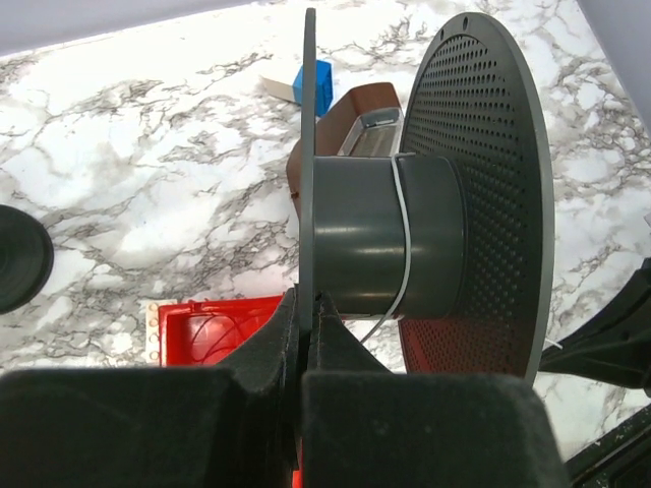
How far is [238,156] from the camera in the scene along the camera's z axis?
483mm

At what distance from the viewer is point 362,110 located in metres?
0.303

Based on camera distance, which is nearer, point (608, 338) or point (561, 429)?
point (608, 338)

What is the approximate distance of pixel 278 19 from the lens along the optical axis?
52.9 cm

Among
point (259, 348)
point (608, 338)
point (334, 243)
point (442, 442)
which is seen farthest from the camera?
point (608, 338)

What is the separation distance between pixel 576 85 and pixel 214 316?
0.638 metres

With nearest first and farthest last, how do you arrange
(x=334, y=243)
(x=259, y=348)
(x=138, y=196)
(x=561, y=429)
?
1. (x=259, y=348)
2. (x=334, y=243)
3. (x=138, y=196)
4. (x=561, y=429)

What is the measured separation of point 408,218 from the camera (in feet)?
0.517

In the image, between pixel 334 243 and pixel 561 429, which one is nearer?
pixel 334 243

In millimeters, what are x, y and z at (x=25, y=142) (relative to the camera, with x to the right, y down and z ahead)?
(-333, -117, 434)

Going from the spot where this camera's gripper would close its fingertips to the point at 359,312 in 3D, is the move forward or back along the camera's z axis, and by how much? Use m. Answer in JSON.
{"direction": "forward", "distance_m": 0.023}

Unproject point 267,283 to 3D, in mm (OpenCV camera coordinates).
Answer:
(-71, 40, 462)

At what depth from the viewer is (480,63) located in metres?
0.148

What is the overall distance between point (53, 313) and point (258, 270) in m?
0.216

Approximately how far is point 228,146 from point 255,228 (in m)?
0.106

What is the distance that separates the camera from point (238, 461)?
4.9cm

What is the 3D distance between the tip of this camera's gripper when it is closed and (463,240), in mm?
63

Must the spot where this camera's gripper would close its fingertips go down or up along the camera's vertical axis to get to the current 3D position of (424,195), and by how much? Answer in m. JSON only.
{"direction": "up", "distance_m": 0.040}

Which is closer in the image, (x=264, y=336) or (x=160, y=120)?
(x=264, y=336)

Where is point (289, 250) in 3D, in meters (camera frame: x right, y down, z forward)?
(-0.046, 0.002, 0.475)

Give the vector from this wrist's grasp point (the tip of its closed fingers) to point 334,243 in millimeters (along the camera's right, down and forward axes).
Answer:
(9, -21, 6)

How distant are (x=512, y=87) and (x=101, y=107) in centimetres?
47.8

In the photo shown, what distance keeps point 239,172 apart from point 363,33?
272mm

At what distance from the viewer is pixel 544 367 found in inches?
14.41

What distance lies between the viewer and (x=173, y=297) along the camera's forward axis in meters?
0.437

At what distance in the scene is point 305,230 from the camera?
0.102 m

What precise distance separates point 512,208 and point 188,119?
44.5 cm
